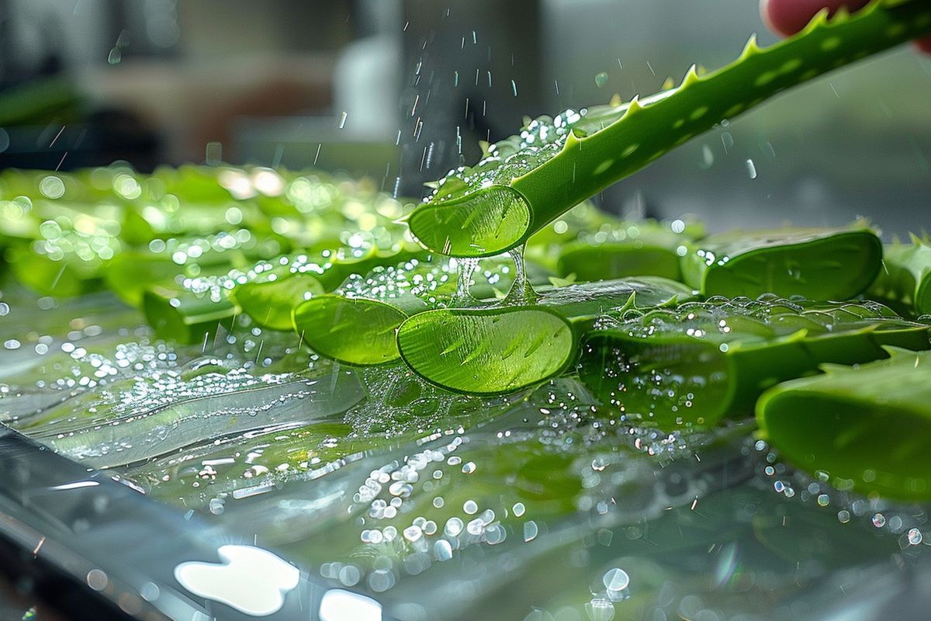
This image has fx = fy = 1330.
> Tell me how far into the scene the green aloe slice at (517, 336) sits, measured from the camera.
Around 45.7 cm
